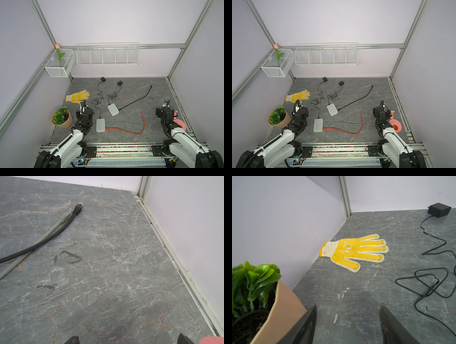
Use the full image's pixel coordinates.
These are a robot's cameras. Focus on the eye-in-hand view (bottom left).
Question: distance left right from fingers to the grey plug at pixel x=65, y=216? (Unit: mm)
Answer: 144 to the left

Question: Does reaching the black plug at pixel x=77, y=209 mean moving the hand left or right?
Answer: left

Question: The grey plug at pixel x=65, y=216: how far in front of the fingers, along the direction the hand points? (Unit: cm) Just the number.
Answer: 24.0

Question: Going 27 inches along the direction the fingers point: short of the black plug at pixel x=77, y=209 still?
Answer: no

